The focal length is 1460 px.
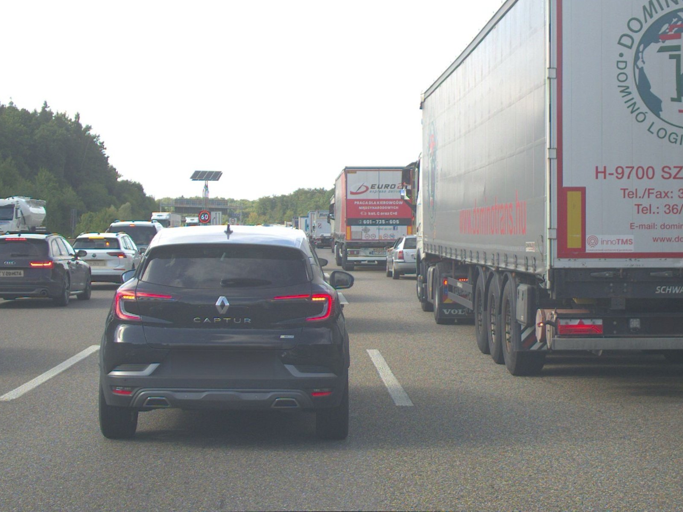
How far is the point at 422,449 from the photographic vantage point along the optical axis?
10323mm

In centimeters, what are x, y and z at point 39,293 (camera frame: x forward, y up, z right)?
(2781, -70, -574)

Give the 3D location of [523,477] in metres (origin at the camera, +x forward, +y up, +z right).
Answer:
(9.16, -1.38, 1.14)

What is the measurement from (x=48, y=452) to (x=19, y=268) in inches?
723

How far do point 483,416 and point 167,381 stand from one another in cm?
345

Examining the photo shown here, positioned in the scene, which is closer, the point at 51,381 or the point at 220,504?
the point at 220,504

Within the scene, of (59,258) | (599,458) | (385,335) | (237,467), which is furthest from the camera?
(59,258)

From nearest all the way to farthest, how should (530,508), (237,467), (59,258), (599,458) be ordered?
(530,508), (237,467), (599,458), (59,258)

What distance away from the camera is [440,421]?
1184 centimetres

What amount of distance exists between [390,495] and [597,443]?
2729 millimetres

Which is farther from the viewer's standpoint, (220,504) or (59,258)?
(59,258)

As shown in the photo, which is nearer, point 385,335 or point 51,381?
point 51,381

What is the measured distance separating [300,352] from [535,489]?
1.99 meters

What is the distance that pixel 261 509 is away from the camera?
8078 mm

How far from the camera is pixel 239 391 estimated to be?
9841 millimetres

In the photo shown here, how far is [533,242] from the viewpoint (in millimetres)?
12600

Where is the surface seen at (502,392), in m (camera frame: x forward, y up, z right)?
(14.06, -1.30, 1.55)

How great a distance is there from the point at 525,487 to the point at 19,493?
3.01 metres

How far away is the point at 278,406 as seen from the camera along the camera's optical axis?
9.86m

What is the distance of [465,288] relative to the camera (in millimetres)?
23250

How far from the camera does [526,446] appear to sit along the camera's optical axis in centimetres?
1048

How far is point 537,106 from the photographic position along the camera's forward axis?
1348 cm

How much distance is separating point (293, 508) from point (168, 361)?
6.86 ft
